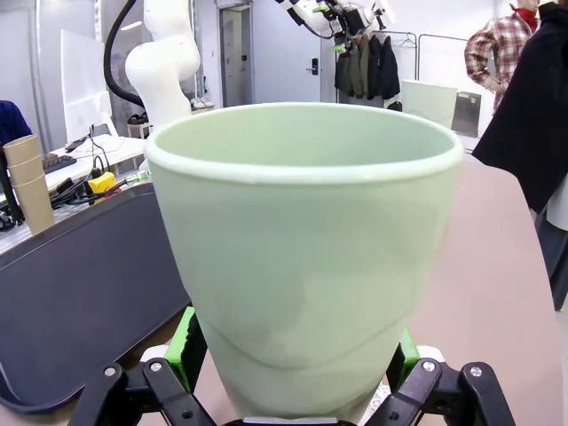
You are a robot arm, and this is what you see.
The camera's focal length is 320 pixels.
From the camera's viewpoint, is the spot at pixel (x=305, y=152) closer in than the spot at pixel (x=421, y=136)? Format: JSON
=> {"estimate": false}
Work out how far the cup at (x=303, y=256) is from the camera's viewpoint. I need it in metres. Format: JSON
=> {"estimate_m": 0.058}
Roughly how far is the cup at (x=303, y=256) from the spot at pixel (x=305, y=152) in the actual scene, in metres? Format: JSON
=> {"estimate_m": 0.071}
